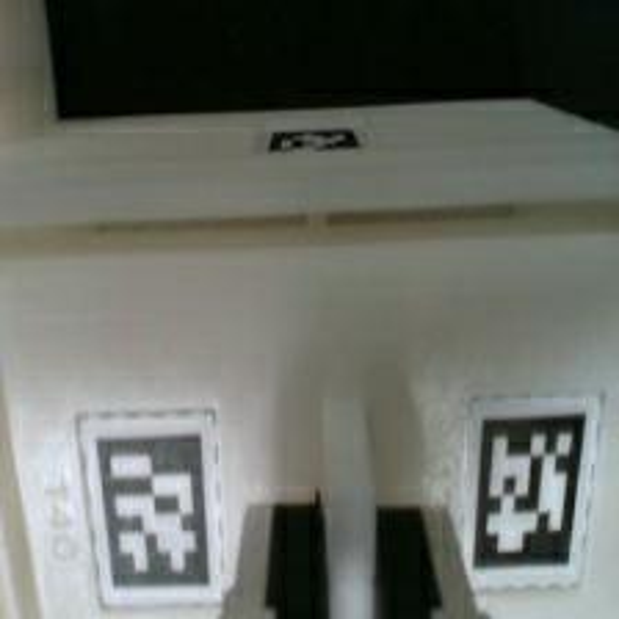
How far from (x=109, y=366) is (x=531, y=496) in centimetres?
7.9

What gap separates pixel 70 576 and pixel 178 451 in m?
0.026

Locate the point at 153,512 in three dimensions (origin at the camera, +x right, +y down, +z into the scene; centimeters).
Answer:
(-2.8, 2.1, 7.8)

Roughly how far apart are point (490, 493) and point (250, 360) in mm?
44

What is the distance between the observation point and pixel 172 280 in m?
0.069

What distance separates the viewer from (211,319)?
2.78 inches

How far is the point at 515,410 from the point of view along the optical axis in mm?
75

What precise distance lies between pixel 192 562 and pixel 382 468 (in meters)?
0.036

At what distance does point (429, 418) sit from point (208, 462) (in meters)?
0.038

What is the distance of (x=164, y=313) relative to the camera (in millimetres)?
70

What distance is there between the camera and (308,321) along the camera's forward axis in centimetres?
7.0

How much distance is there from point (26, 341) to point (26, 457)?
0.013 meters

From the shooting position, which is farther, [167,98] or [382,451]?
[167,98]

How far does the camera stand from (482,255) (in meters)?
0.068

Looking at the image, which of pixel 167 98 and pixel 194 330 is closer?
pixel 194 330

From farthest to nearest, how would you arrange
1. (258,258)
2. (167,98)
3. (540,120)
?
(167,98) → (540,120) → (258,258)

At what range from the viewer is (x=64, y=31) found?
12.1 cm

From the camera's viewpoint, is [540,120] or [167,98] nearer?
[540,120]

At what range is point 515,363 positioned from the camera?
72 millimetres

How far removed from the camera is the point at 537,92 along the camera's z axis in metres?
0.127

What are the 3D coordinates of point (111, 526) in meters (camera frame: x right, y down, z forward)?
(-0.036, 0.022, 0.078)

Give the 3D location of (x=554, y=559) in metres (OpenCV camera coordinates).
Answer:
(0.049, 0.029, 0.090)

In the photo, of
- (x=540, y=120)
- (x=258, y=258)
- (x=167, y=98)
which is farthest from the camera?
(x=167, y=98)
